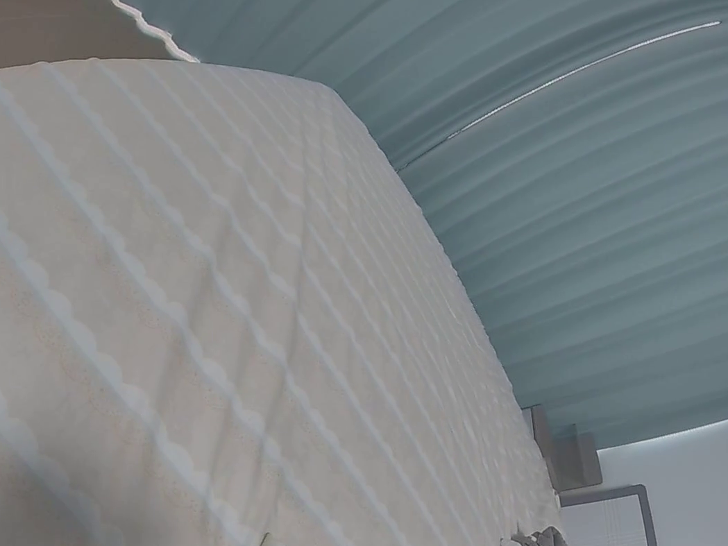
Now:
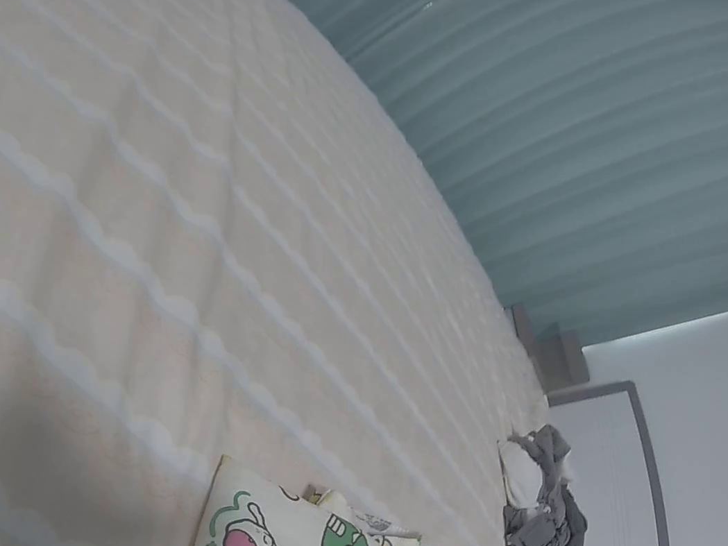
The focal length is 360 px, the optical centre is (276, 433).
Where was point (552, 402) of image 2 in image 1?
[564, 502]
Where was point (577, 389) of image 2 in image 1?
[589, 491]
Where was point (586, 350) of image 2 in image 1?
[600, 453]
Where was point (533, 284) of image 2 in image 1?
[553, 387]
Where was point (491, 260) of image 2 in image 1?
[514, 362]
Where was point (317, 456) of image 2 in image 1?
[338, 542]
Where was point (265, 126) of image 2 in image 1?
[326, 256]
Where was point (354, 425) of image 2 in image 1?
[370, 518]
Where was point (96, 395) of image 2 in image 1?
[191, 481]
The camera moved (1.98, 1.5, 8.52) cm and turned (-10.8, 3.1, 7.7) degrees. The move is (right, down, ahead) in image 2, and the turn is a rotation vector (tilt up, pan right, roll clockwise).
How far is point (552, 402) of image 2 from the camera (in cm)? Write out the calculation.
Match in image 1: (564, 502)
Lens distortion: too large to triangulate
Depth by eye ≈ 148.3 cm
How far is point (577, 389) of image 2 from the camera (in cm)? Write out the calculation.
Match in image 1: (589, 491)
Lens distortion: too large to triangulate
Depth by eye ≈ 141.5 cm
